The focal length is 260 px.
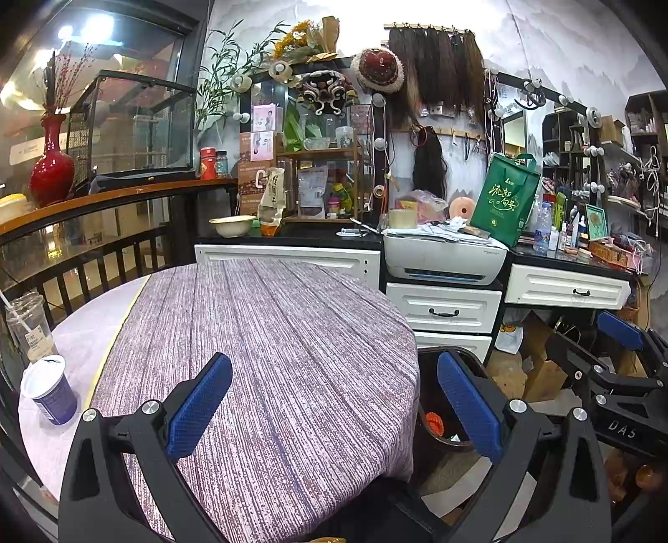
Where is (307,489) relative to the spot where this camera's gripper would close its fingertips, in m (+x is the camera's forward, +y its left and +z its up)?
(0.026, 0.022, -0.135)

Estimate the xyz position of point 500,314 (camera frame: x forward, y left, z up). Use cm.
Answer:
(80.6, -61.4, -12.6)

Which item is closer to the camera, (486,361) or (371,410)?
(371,410)

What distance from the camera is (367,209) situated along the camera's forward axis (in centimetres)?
111.5

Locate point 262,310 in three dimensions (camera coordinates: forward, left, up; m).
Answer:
(0.458, 0.133, -0.055)

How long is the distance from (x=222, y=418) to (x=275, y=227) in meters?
0.79

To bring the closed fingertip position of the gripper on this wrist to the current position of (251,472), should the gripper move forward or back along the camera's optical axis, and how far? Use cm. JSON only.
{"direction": "forward", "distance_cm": 3.6}

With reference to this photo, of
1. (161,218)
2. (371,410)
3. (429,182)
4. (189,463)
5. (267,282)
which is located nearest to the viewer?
(189,463)

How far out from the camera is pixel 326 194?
1039 millimetres

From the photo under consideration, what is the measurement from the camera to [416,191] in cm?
91.8

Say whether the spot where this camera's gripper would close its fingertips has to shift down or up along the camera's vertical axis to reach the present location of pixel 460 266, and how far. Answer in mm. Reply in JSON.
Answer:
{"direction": "up", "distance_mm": 80}

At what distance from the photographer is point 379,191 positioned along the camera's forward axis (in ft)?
3.56

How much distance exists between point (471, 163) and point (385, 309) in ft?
3.22

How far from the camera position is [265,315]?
0.44m

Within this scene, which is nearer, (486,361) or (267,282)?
(267,282)

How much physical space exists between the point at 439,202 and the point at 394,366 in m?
0.81

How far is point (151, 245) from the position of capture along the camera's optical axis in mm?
1329

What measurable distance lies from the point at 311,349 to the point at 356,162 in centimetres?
76.7

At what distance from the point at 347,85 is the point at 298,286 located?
943 millimetres

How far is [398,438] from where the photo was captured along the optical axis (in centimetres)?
21.0

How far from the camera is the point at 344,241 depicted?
858 mm

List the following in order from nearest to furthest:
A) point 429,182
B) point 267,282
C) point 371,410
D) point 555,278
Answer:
point 371,410 → point 267,282 → point 555,278 → point 429,182

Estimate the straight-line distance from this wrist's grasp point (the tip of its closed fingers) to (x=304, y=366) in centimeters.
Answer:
20.4

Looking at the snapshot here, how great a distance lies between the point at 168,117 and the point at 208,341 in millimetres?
1402

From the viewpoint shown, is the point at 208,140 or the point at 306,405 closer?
the point at 306,405

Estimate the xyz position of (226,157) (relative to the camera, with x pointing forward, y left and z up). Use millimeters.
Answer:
(1156, 575, 648)

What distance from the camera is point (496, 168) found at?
0.75 m
